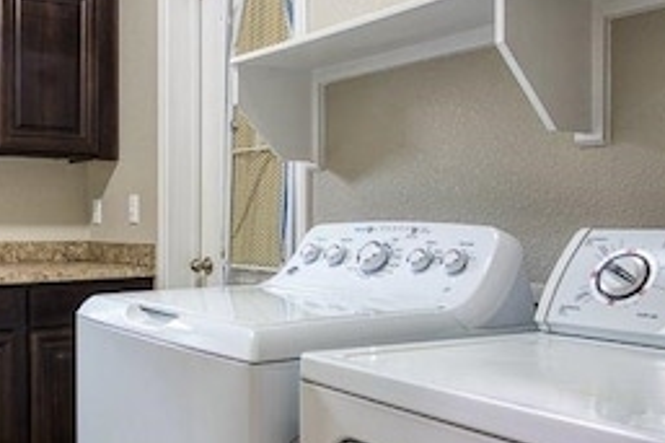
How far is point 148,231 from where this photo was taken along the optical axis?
10.3 ft

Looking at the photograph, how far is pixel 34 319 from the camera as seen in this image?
2.78 m

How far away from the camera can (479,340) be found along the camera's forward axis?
1327 millimetres

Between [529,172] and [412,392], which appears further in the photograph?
[529,172]

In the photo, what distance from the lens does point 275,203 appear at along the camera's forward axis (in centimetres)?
267

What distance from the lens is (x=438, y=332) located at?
55.1 inches

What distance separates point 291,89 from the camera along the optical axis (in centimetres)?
227

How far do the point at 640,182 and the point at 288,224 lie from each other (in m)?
1.14

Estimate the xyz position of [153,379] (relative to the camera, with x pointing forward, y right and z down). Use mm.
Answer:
(1349, -298, 263)

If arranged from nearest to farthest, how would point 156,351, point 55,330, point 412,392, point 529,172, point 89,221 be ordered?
point 412,392 → point 156,351 → point 529,172 → point 55,330 → point 89,221

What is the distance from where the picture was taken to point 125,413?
4.73ft

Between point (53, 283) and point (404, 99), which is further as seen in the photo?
point (53, 283)

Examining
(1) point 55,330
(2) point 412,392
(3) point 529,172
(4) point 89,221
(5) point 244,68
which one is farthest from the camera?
(4) point 89,221

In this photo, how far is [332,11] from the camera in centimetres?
230

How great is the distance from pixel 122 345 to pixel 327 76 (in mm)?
1060

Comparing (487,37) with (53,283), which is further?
(53,283)

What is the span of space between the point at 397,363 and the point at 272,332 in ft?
0.62

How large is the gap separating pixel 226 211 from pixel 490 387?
2077 mm

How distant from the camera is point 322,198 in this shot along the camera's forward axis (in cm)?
231

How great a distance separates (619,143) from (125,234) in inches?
83.7

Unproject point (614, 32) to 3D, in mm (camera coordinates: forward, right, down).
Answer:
(1659, 487, -333)

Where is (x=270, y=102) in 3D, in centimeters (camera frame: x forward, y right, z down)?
(222, -17, -31)

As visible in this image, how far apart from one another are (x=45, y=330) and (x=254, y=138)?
99cm
